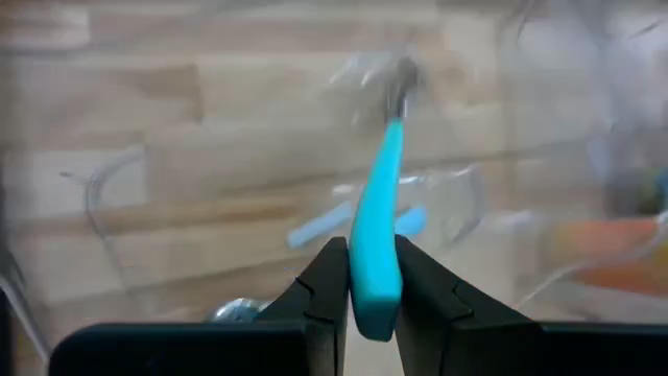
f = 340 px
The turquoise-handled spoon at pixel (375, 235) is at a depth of 86 millimeters.
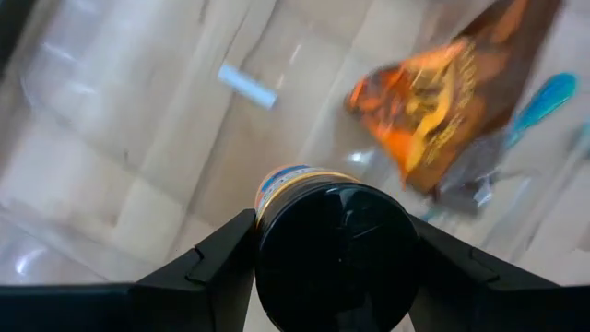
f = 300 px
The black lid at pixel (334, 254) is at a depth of 77 millimeters.
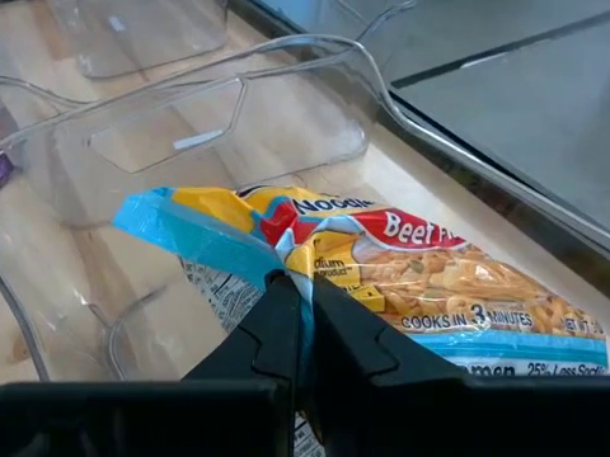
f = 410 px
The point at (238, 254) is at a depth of 122 millimeters.
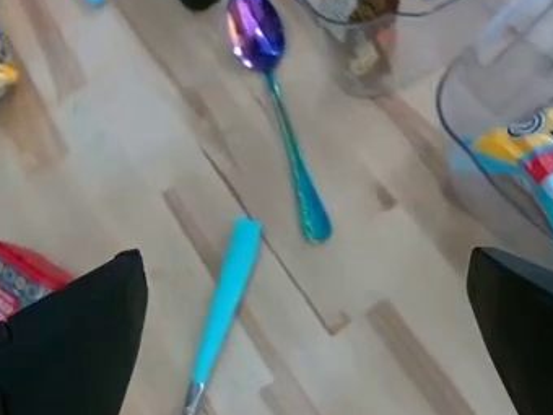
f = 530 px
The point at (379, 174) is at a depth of 362 millimeters.
